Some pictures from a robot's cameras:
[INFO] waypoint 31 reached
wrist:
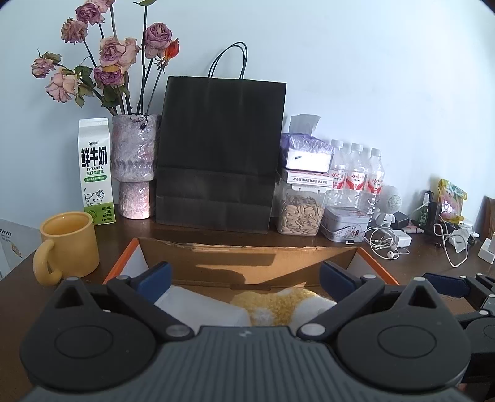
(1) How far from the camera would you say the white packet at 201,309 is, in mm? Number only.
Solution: 159
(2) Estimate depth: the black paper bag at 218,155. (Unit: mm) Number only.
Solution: 462
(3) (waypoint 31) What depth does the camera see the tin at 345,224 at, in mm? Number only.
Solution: 490
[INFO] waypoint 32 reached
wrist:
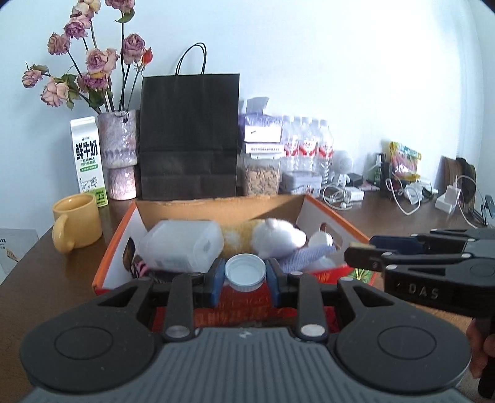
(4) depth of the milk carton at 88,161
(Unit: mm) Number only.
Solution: 465
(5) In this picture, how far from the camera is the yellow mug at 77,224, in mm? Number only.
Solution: 327
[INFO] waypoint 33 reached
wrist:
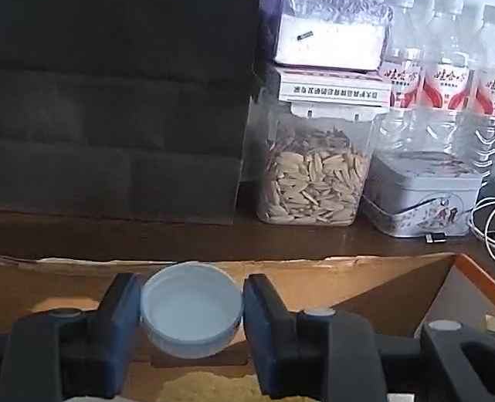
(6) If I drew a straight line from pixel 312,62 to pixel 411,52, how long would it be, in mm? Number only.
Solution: 173
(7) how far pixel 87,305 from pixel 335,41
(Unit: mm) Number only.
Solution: 289
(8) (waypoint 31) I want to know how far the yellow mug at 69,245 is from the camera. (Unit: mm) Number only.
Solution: 250
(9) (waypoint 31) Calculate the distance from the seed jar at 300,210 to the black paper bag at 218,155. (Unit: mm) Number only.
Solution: 210
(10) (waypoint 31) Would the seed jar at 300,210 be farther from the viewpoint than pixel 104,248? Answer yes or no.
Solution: Yes
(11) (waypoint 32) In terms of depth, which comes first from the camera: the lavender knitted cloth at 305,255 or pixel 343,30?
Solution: lavender knitted cloth at 305,255
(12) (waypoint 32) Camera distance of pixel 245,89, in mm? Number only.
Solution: 618
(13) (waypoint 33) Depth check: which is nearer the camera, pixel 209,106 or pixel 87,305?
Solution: pixel 87,305
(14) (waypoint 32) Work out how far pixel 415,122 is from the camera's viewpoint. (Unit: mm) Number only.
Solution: 757
